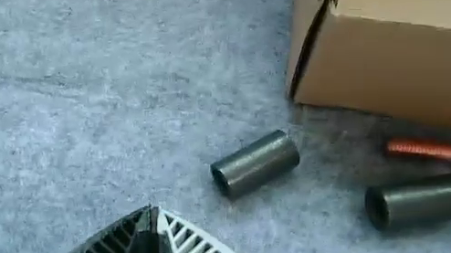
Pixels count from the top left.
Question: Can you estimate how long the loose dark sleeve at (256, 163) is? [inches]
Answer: close to 1.4in

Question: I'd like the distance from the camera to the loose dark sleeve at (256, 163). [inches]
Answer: Roughly 6.6in.

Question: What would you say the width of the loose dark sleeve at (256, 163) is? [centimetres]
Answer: Just about 1.6cm.

